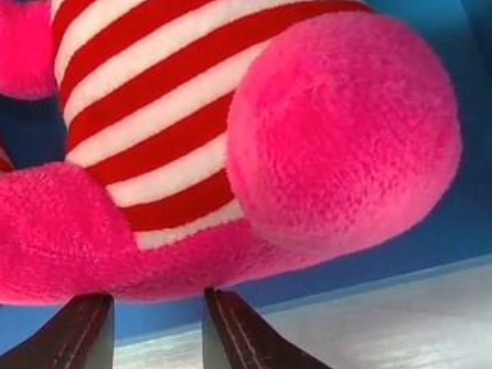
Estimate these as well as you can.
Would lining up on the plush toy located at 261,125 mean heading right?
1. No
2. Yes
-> 2.
